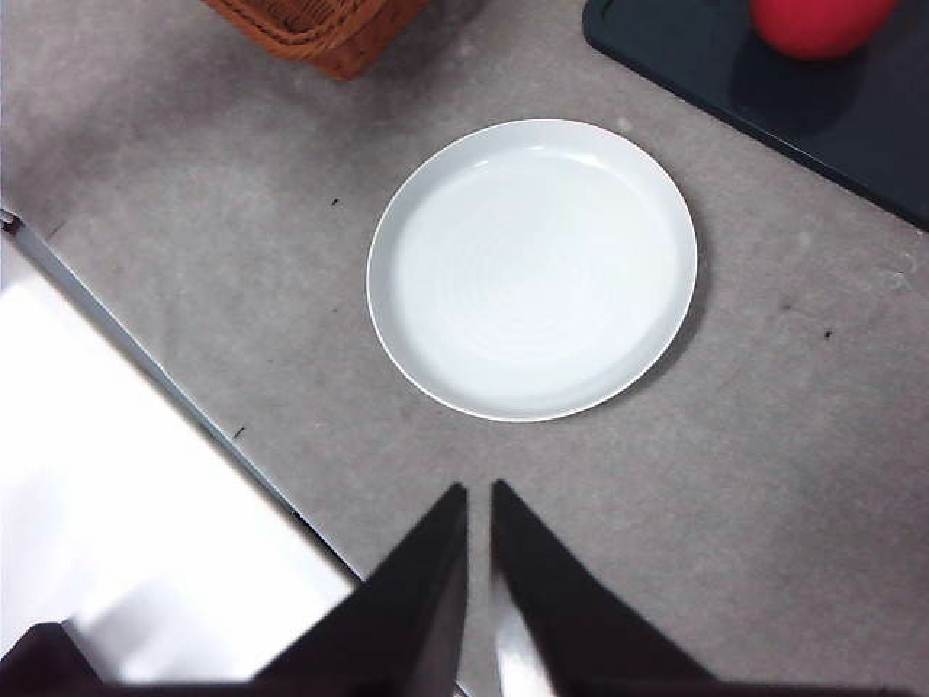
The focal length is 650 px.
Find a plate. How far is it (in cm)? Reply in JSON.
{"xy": [533, 270], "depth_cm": 38.0}
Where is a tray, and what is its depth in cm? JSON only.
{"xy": [842, 124], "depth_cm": 36.7}
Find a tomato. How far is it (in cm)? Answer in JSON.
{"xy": [820, 25], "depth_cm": 34.2}
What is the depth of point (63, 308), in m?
0.445
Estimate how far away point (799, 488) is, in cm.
31.8
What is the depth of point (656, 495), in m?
0.331
